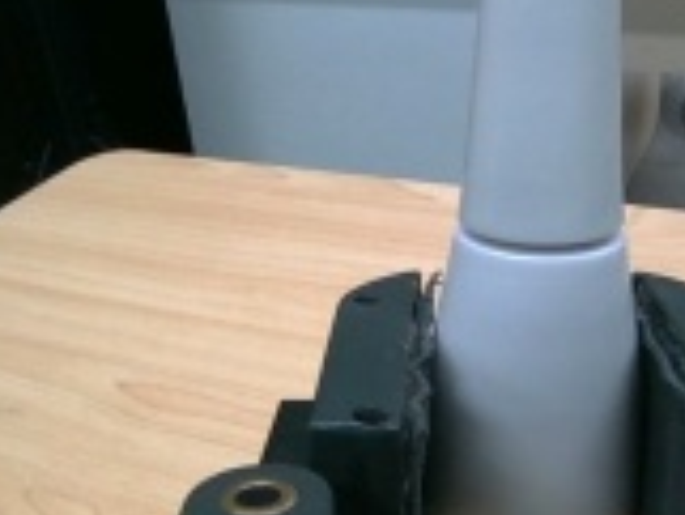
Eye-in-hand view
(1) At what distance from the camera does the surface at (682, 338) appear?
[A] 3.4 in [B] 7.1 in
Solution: A
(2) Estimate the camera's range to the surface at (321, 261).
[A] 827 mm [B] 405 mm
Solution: B
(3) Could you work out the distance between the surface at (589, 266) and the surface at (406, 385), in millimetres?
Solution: 22 mm
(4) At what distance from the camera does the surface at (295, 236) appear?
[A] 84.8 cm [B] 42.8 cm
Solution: B
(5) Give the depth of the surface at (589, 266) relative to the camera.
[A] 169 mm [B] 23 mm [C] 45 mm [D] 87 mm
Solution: D
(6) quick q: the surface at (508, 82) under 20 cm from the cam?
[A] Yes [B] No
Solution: A
